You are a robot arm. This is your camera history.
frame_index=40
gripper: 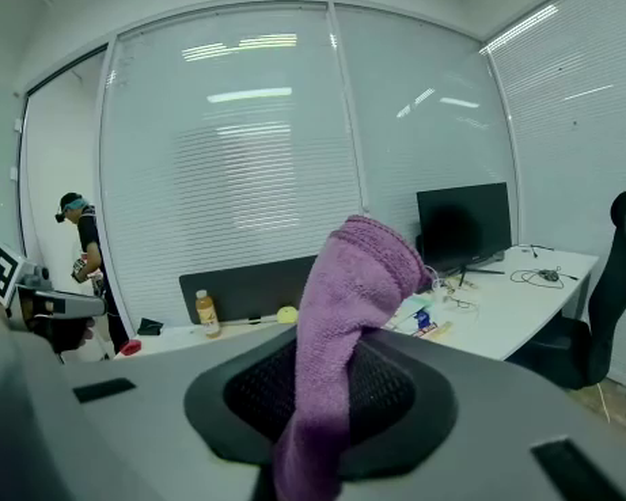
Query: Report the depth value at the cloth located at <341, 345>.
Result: 9.1 centimetres
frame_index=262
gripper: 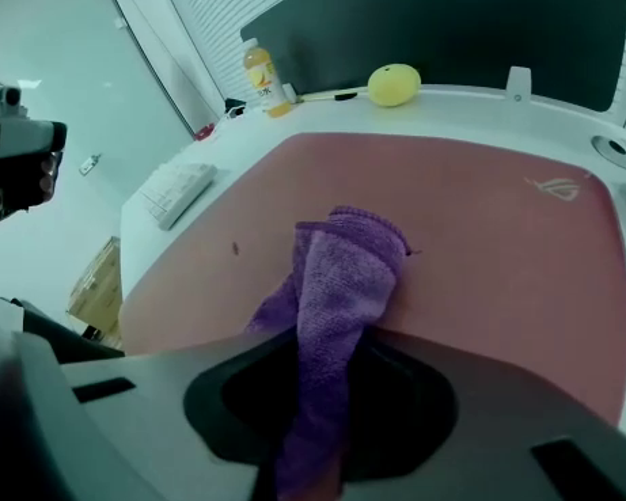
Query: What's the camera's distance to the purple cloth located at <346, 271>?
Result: 9.2 centimetres
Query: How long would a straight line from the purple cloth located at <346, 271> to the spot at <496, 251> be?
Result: 10.6 centimetres
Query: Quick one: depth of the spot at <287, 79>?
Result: 44.2 centimetres
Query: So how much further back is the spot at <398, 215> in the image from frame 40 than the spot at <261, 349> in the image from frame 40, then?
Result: 84.1 centimetres
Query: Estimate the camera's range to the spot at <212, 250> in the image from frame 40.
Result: 83.7 centimetres
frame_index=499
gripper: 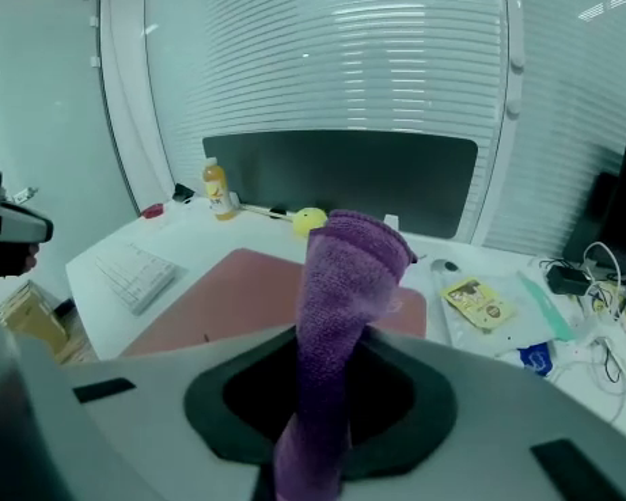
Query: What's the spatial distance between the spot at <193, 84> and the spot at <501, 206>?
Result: 98.7 centimetres
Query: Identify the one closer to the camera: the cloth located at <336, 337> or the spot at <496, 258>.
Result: the cloth located at <336, 337>
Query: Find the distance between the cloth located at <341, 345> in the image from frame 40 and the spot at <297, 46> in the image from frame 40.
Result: 120.7 centimetres
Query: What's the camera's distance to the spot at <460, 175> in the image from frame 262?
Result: 15.1 centimetres
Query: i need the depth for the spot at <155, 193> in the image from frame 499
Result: 157.9 centimetres
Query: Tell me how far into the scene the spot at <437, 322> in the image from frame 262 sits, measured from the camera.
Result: 10.3 centimetres
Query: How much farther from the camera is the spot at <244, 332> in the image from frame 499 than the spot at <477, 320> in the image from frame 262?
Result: 22.3 centimetres
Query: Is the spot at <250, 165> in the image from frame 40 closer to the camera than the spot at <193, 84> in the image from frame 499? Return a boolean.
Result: false
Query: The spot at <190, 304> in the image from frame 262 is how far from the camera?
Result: 18.1 centimetres
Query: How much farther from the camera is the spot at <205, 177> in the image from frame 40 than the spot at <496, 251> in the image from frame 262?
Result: 67.6 centimetres
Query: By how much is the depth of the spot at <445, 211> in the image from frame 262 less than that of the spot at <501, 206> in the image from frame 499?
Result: 21.3 centimetres
